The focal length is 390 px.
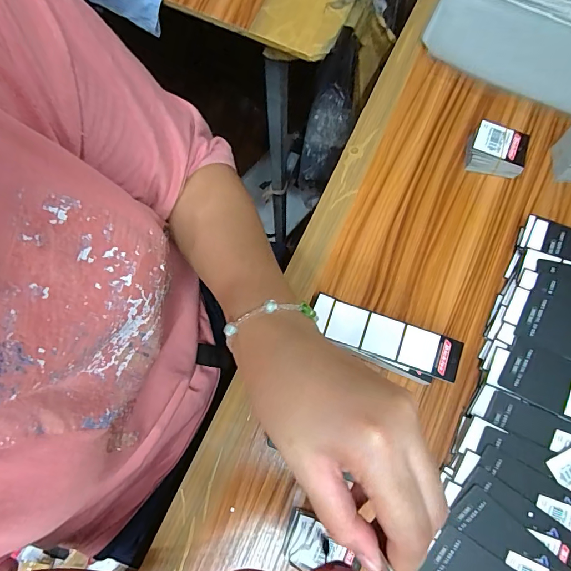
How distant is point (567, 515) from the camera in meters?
0.305

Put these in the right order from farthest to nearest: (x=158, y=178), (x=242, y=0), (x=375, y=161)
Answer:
1. (x=242, y=0)
2. (x=375, y=161)
3. (x=158, y=178)

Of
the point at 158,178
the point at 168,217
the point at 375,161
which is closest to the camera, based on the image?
the point at 158,178

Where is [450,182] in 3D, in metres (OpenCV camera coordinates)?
(0.170, -0.104, 0.413)

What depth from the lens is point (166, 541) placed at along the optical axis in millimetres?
303

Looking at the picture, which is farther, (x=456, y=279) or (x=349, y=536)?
(x=456, y=279)

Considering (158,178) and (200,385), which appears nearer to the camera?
(158,178)

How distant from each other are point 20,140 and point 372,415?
0.198m

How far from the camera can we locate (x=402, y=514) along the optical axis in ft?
0.453

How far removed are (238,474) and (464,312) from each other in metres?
0.260

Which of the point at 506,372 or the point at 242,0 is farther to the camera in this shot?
the point at 242,0

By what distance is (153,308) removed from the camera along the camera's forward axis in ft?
0.911

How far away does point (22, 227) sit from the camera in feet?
0.636

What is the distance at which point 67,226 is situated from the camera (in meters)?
0.215

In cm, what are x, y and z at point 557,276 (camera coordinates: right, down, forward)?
(25.1, -0.6, 36.0)

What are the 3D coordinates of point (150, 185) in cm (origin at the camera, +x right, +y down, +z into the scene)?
(-9.5, -6.9, 28.1)

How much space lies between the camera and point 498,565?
29.5 centimetres

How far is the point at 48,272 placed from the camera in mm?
208

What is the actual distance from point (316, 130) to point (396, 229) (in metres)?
0.331

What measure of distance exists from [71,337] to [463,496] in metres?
0.324

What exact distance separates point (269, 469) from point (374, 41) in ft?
1.760

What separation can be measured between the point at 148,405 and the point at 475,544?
0.984 feet

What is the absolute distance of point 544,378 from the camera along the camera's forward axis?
336mm
